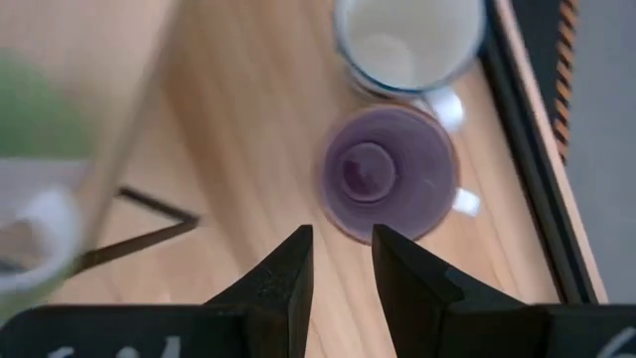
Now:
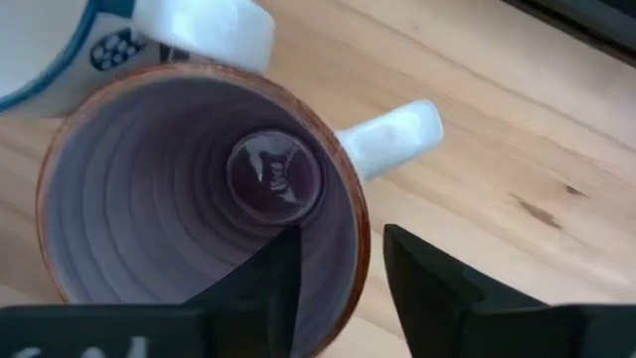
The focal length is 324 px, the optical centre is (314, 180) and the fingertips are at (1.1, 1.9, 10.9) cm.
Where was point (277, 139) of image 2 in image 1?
[379, 154]
